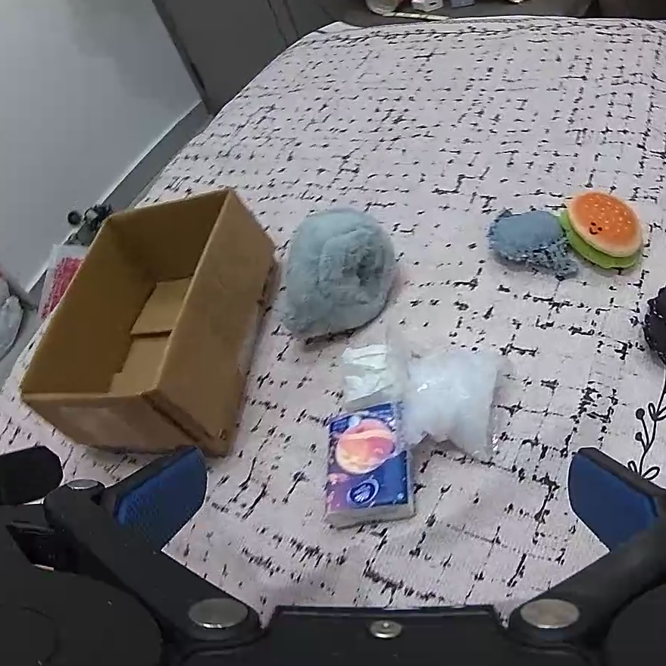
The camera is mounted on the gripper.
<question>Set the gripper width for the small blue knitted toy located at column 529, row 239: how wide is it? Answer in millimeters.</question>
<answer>62</answer>
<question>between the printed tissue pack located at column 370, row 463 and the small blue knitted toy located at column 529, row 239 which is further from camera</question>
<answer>small blue knitted toy</answer>
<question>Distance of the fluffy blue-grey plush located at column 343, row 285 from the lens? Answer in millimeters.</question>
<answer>399</answer>
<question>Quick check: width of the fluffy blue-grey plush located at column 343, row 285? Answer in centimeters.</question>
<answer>8</answer>
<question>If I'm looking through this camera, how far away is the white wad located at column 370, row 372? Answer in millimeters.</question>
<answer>363</answer>
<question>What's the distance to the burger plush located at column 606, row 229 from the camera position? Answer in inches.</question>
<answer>15</answer>
